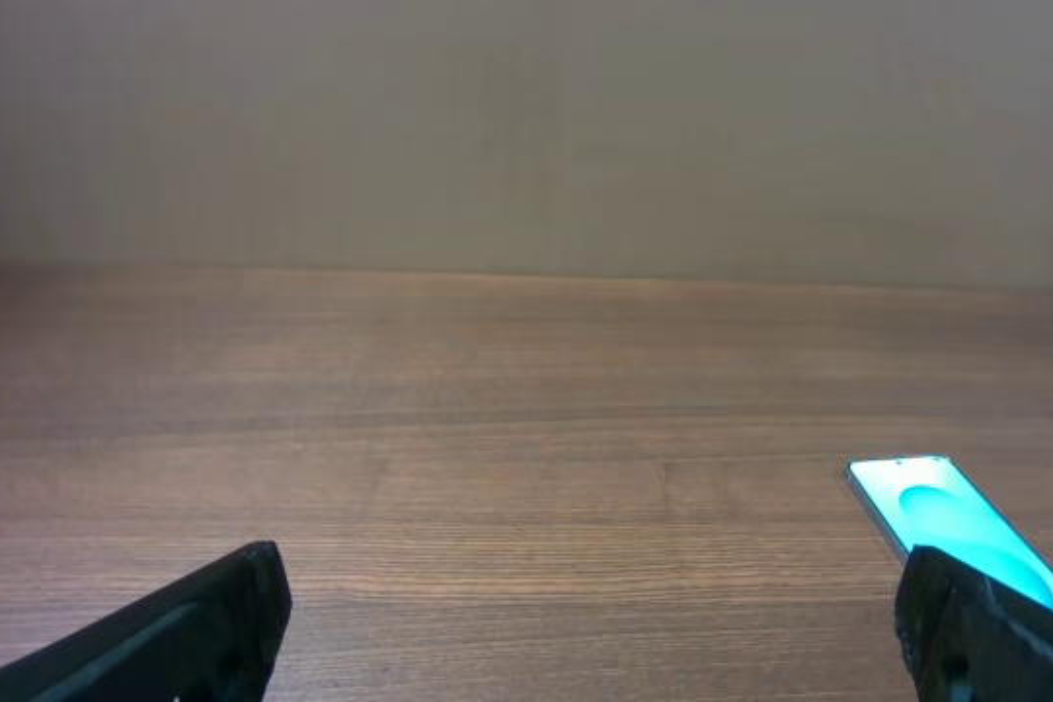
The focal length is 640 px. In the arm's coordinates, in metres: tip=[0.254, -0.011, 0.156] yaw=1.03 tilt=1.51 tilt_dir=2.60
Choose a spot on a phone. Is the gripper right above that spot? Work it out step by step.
Phone: pixel (929, 509)
Where the gripper would land: below the image
Error right in the image ≈ 0.191 m
Error up in the image ≈ 0.198 m
Image right, in the arm's axes = (cos(yaw), sin(yaw)) = (cos(1.03), sin(1.03)) = (0.515, 0.857)
Image up, in the arm's axes = (-sin(yaw), cos(yaw)) = (-0.857, 0.515)
Move = error right * image right + error up * image up = 0.191 * (0.515, 0.857) + 0.198 * (-0.857, 0.515) = (-0.071, 0.266) m
Goal = tip + move = (0.254, -0.011) + (-0.071, 0.266) = (0.183, 0.255) m
Distance to move = sqrt((-0.071)^2 + 0.266^2) = 0.275 m
Lined up (within 0.02 m)? 0.275 >= 0.02, so no
